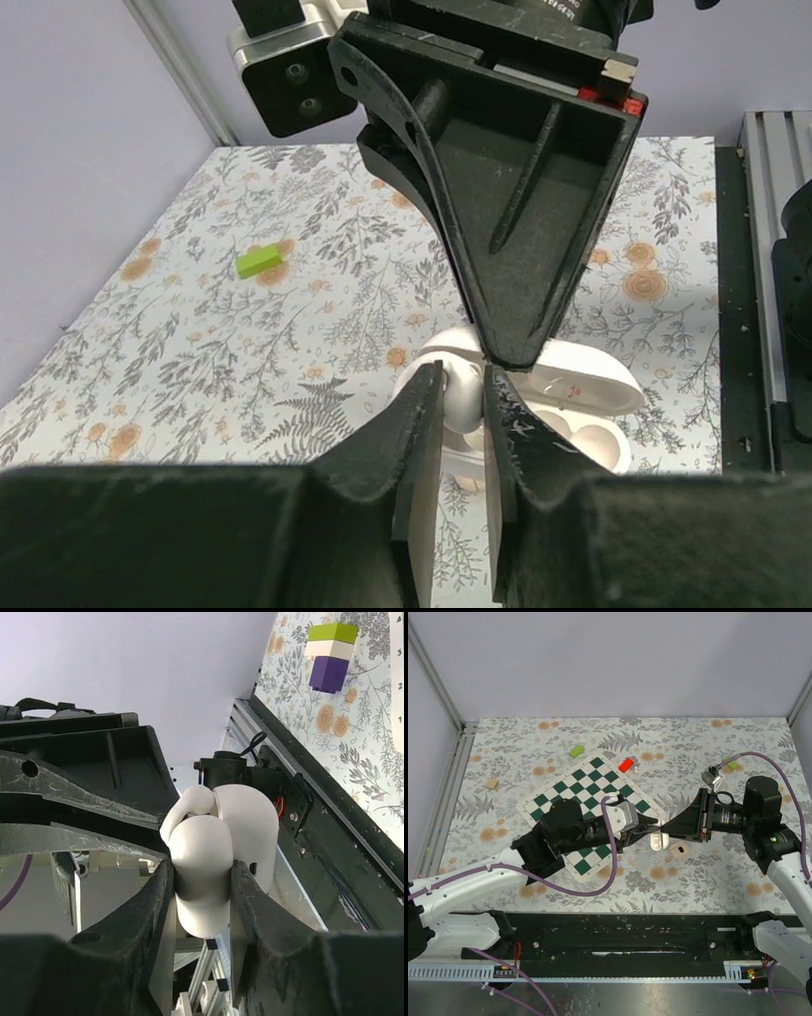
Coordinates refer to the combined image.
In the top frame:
gap fingertips the earbud seen at (x=461, y=408) (cm): 1.0
